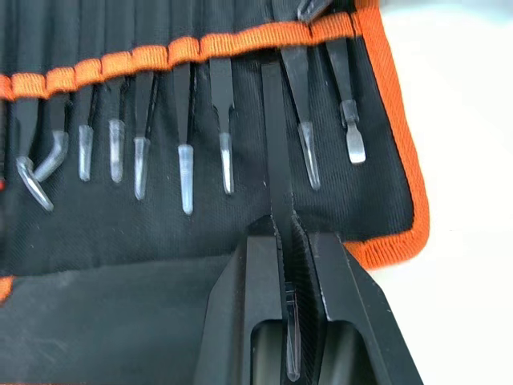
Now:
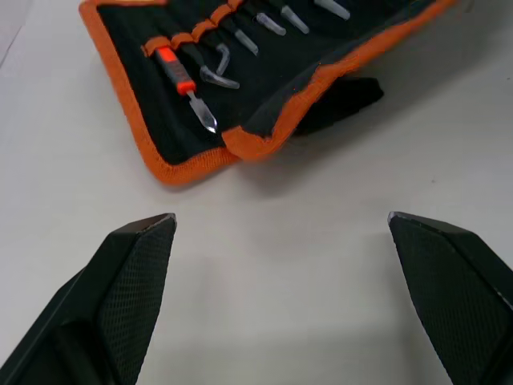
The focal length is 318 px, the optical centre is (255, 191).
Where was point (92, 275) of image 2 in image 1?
on the gripper
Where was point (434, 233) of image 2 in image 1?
on the gripper
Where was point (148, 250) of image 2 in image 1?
on the gripper
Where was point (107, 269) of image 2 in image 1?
on the gripper
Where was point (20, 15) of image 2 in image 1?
out of view
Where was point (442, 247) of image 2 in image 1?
on the gripper
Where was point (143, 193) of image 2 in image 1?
out of view
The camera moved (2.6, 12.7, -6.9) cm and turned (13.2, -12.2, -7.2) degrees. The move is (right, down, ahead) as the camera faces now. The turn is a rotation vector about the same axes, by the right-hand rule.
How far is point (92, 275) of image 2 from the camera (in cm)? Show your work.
Match in image 1: it moves with the camera, so can't triangulate
Estimated depth ≈ 6.2 cm
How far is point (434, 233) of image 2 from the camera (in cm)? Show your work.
Match in image 1: it moves with the camera, so can't triangulate
Estimated depth ≈ 7.6 cm
